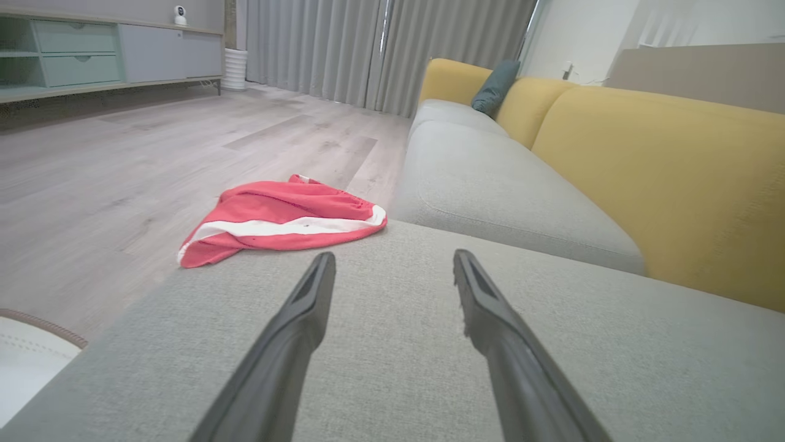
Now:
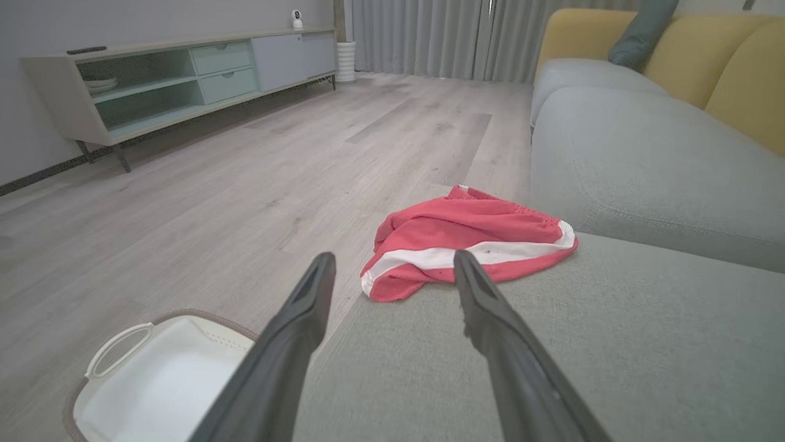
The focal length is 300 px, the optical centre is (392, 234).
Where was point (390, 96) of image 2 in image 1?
[280, 110]
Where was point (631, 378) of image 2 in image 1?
[391, 310]
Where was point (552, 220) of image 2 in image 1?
[367, 204]
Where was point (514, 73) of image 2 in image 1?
[401, 108]
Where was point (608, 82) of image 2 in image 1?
[464, 121]
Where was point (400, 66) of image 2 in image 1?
[295, 84]
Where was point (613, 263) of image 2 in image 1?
[412, 239]
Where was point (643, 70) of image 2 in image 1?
[495, 116]
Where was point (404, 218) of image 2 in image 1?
[230, 194]
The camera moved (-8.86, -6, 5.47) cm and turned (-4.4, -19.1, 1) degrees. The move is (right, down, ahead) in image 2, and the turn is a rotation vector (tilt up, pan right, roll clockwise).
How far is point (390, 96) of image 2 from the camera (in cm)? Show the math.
In image 1: (280, 110)
Lens distortion: small
With the camera's turn undone = (280, 110) rotated by (4.4, 19.1, -1) degrees = (381, 92)
Parallax in x = 381 - 390 = -9 px, too small to triangulate
Depth ≈ 262.6 cm
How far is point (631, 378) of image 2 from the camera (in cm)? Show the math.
In image 1: (391, 310)
Lens distortion: too large to triangulate
Depth ≈ 22.1 cm
